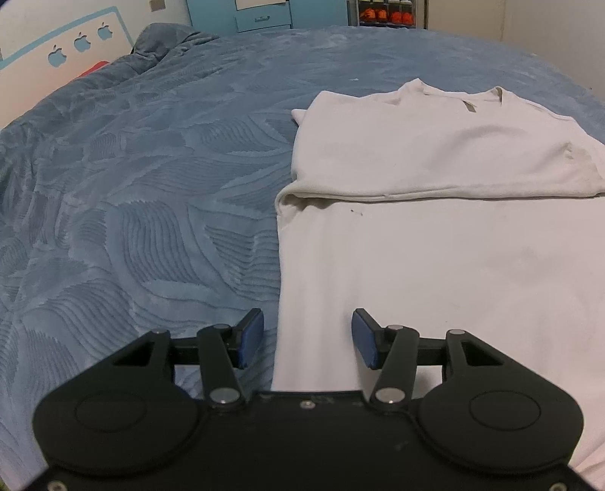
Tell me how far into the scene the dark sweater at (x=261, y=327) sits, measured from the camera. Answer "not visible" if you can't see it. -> not visible
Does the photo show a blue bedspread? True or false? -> true
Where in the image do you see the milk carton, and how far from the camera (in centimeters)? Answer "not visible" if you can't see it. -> not visible
